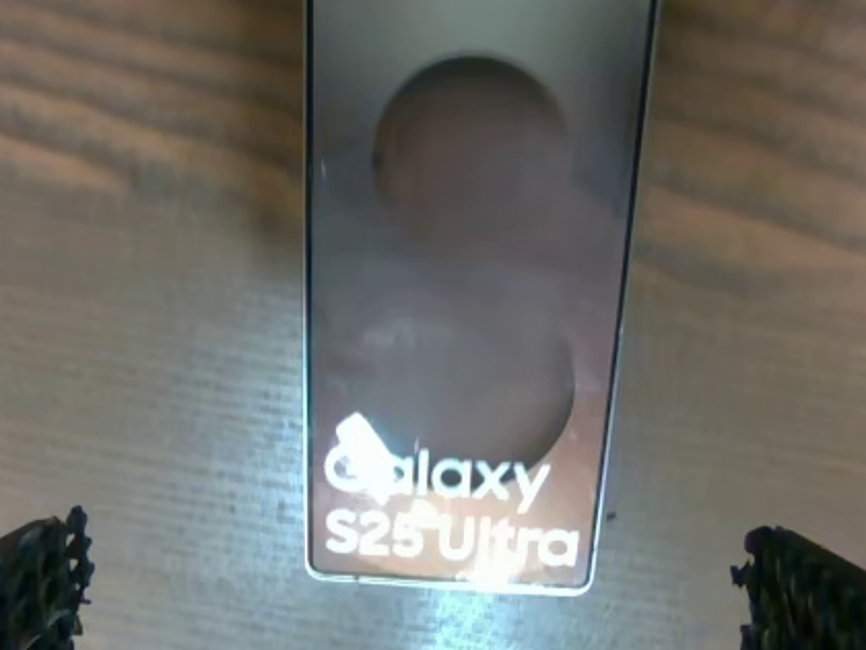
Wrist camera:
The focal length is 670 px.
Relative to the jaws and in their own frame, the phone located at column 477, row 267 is 0.5 in right, 0.6 in up and 3.1 in forward.
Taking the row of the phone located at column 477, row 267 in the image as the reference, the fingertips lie below it.
